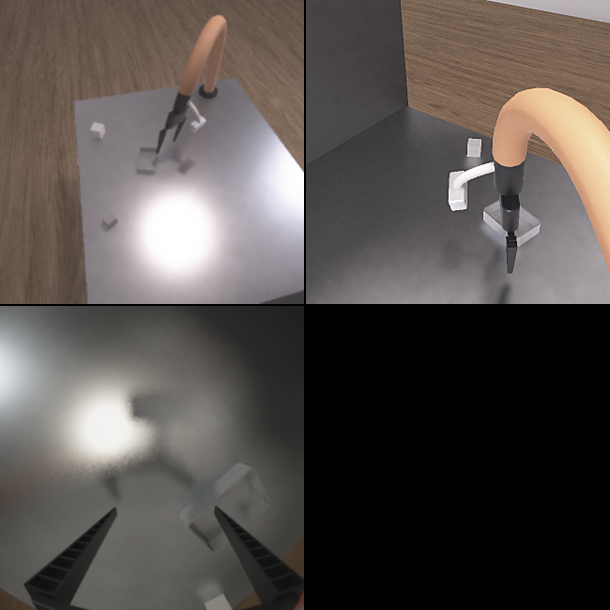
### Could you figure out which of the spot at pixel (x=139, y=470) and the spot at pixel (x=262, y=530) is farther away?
The spot at pixel (x=262, y=530)

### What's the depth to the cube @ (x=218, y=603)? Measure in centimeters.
About 24.7 cm

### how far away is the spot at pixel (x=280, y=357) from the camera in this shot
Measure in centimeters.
About 17.7 cm

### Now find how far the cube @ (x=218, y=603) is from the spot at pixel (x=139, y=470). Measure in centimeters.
About 31.1 cm

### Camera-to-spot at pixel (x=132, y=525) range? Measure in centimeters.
About 20.1 cm

